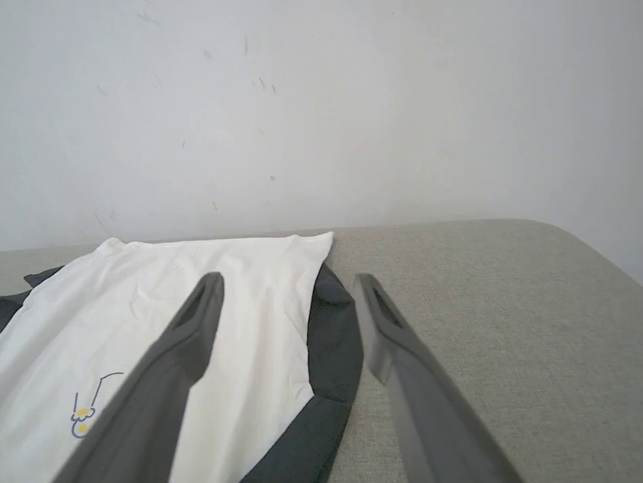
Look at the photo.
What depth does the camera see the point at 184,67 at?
20.8 in.

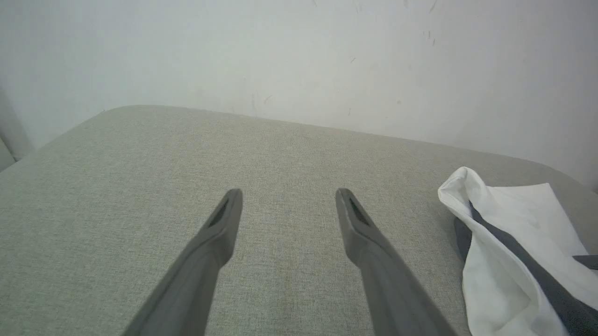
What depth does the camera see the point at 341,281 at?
8.0 in.

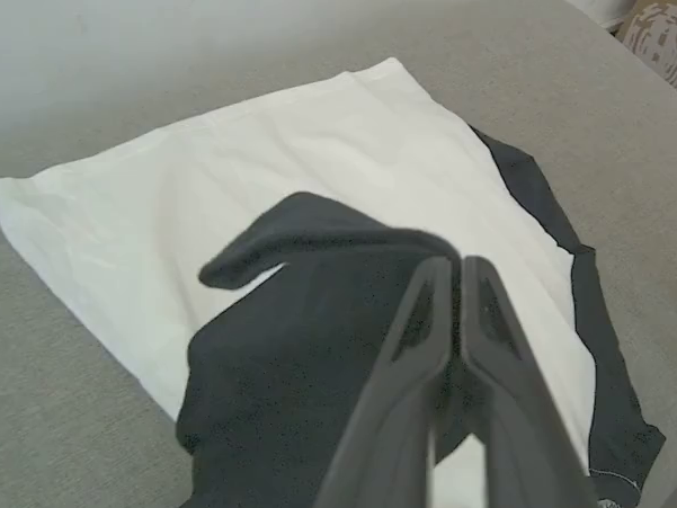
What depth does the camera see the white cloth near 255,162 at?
18.1 in.

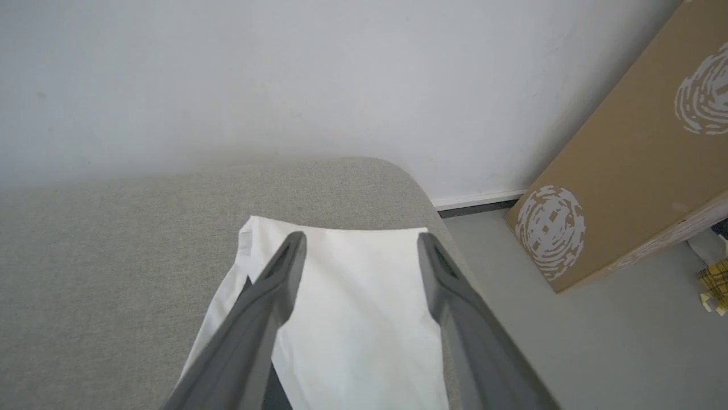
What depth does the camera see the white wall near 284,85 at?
16.0 in.

